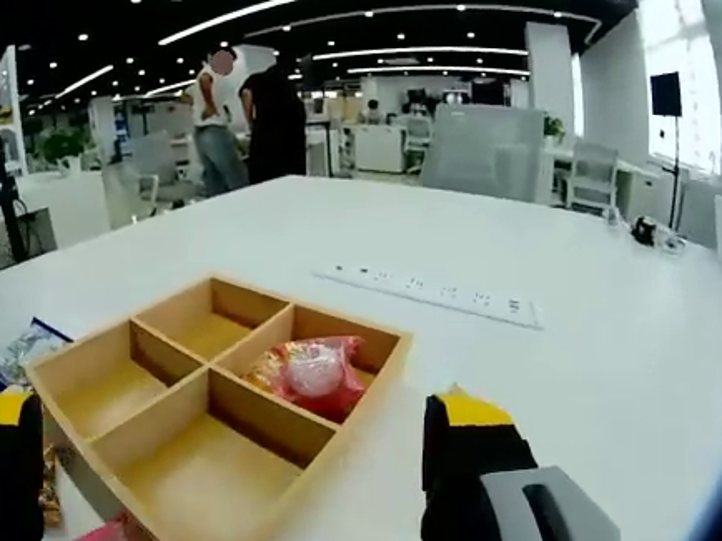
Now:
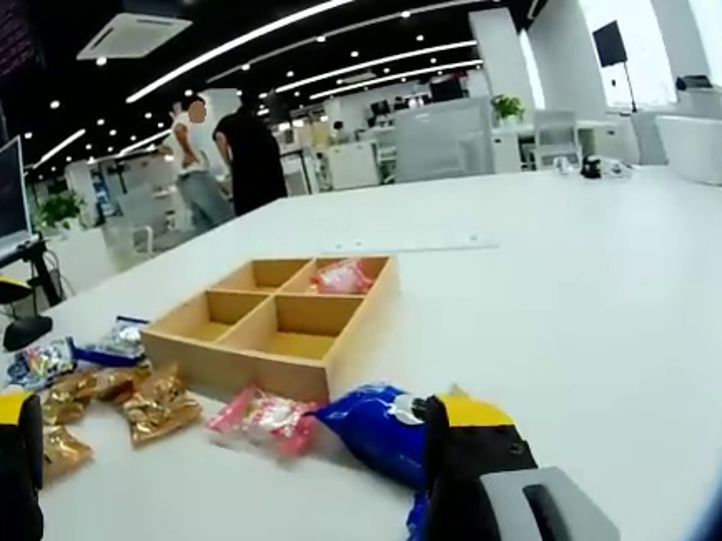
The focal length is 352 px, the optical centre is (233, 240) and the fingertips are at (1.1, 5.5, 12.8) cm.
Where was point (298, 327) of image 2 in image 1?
[238, 417]
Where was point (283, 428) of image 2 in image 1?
out of view
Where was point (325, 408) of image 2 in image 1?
out of view
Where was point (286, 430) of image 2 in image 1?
out of view
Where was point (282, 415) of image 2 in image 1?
out of view
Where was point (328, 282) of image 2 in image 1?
[297, 372]
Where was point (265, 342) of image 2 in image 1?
[178, 430]
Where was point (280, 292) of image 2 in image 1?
[219, 364]
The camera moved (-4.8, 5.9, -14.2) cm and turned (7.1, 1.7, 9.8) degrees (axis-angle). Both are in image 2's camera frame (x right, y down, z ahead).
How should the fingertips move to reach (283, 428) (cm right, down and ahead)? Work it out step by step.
In image 1: out of view, so can't triangulate
Depth: about 20.0 cm
Right of the camera: about 3.2 cm
Down from the camera: about 12.0 cm
Offset = (right, down, depth) - fingertips = (3.2, 12.0, 20.0) - (1.1, 5.5, 12.8) = (2.1, 6.5, 7.2) cm
Is that point where the fingertips would close? no
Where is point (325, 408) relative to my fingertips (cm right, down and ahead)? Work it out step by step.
In image 1: out of view, so can't triangulate
Depth: about 19.4 cm
Right of the camera: about 5.6 cm
Down from the camera: about 10.4 cm
Offset = (right, down, depth) - fingertips = (5.6, 10.4, 19.4) - (1.1, 5.5, 12.8) = (4.5, 4.9, 6.6) cm
Is that point where the fingertips would close? no
